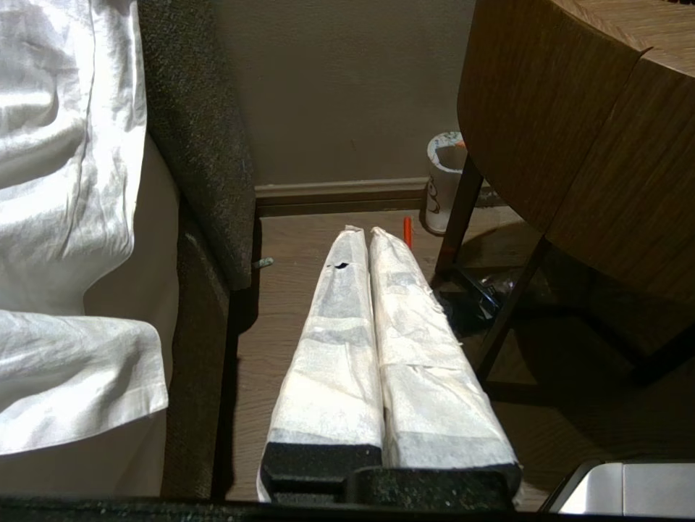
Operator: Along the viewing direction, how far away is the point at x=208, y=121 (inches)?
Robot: 21.2
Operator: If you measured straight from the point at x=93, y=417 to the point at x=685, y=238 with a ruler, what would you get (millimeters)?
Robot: 362
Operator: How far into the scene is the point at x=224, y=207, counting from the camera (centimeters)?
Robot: 60.8
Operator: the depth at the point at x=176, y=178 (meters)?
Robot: 0.523
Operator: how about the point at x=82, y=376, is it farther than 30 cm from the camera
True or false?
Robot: false
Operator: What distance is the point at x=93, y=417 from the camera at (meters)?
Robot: 0.223
